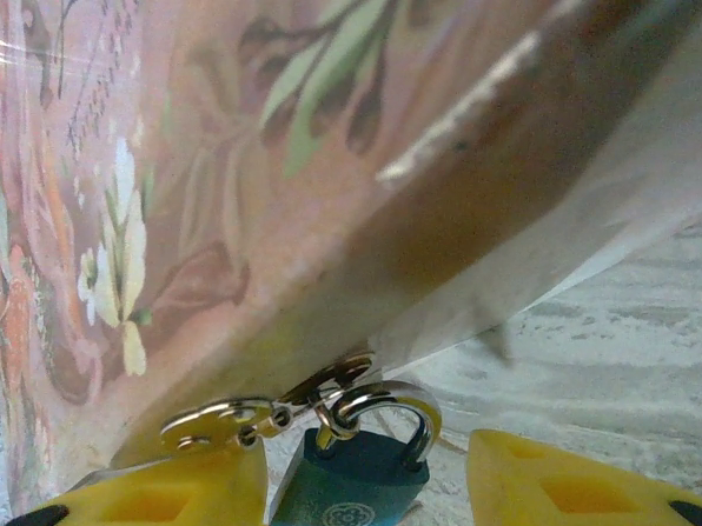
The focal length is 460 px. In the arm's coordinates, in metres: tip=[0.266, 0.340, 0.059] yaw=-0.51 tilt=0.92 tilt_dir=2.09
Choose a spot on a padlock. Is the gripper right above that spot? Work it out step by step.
Padlock: pixel (345, 491)
Spot straight below the gripper: (367, 456)
Offset right in the image ≈ 0.005 m (as if seen from straight overhead; perspective puts the point's pixel left of the landing spot)
Offset up in the image ≈ -0.002 m
Image right, in the arm's axes = (cos(yaw), sin(yaw)) = (cos(-0.51), sin(-0.51)) = (0.873, -0.488)
Image up, in the arm's axes = (-sin(yaw), cos(yaw)) = (0.488, 0.873)
Move = offset right · image right + offset up · image up = 0.005 · (0.873, -0.488) + (-0.002) · (0.488, 0.873) = (0.003, -0.004) m
Goal = tip + move = (0.266, 0.340) + (0.003, -0.004) = (0.269, 0.336) m
Length of the move = √(0.003² + (-0.004)²) = 0.005 m
Lined up (within 0.02 m)? 0.005 < 0.02, so yes
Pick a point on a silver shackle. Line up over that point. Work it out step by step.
Silver shackle: pixel (340, 424)
Spot straight below the gripper: (367, 456)
Offset right in the image ≈ 0.006 m (as if seen from straight overhead; perspective puts the point's pixel left of the landing spot)
Offset up in the image ≈ 0.011 m
Image right, in the arm's axes = (cos(yaw), sin(yaw)) = (cos(-0.51), sin(-0.51)) = (0.873, -0.488)
Image up, in the arm's axes = (-sin(yaw), cos(yaw)) = (0.488, 0.873)
Move = offset right · image right + offset up · image up = 0.006 · (0.873, -0.488) + 0.011 · (0.488, 0.873) = (0.011, 0.007) m
Goal = tip + move = (0.266, 0.340) + (0.011, 0.007) = (0.277, 0.347) m
Length of the move = √(0.011² + 0.007²) = 0.013 m
Lined up before moving (within 0.02 m)? 0.013 < 0.02, so yes
